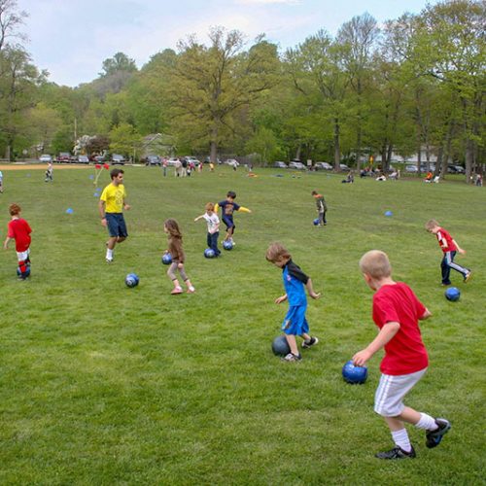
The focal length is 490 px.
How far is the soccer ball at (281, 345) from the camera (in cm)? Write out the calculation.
Opposite edges: (281, 334), (281, 356)
Actual span: about 30.8 cm
Span in the image = 356 - 334 = 22 px
Distance from the camera = focal length * actual span / span in the image = 490 * 30.8 / 22 = 686.0 cm
